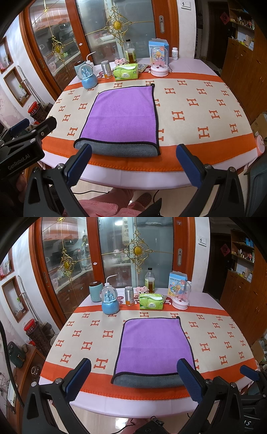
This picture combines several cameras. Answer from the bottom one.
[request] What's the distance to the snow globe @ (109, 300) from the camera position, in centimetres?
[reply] 53.3 cm
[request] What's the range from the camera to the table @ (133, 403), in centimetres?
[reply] 25.1 cm
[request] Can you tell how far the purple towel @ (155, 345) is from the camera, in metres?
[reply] 0.399 m
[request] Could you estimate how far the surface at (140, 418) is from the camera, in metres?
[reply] 0.222 m
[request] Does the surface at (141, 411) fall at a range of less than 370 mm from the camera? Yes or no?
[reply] yes
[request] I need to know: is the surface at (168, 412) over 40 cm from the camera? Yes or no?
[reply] no
